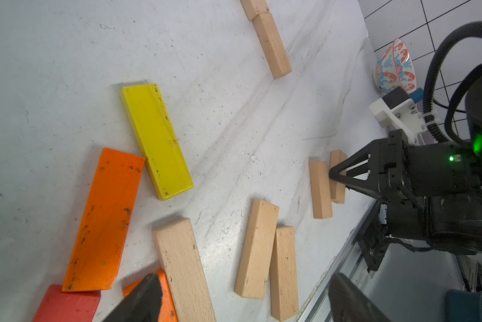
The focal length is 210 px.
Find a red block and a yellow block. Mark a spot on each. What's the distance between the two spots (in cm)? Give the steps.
Red block: pixel (65, 314), depth ≈ 12.8 cm
Yellow block: pixel (140, 97), depth ≈ 17.0 cm
Gap across the image ≈ 13.7 cm
Depth gap = 17.0 − 12.8 = 4.2 cm
Distance = √(gap across the image² + depth gap²) = √(13.7² + 4.2²) = 14.3 cm
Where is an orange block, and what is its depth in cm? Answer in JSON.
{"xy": [94, 264], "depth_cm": 14.0}
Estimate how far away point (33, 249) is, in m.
0.134
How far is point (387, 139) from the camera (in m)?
0.256
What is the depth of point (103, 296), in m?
0.151
